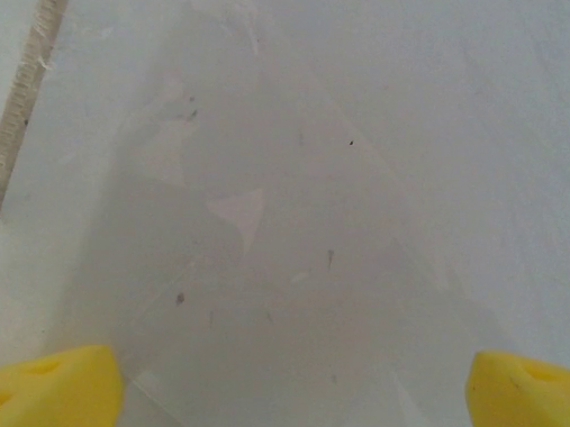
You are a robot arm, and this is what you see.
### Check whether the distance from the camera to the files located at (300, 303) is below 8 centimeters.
No.

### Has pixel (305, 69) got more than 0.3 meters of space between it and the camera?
No.

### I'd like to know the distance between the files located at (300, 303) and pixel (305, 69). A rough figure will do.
My estimate is 6 centimeters.

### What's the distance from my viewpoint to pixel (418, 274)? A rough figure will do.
That's 12 centimeters.

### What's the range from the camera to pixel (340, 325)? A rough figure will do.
12 centimeters from the camera.

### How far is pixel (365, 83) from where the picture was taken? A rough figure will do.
Roughly 12 centimeters from the viewpoint.

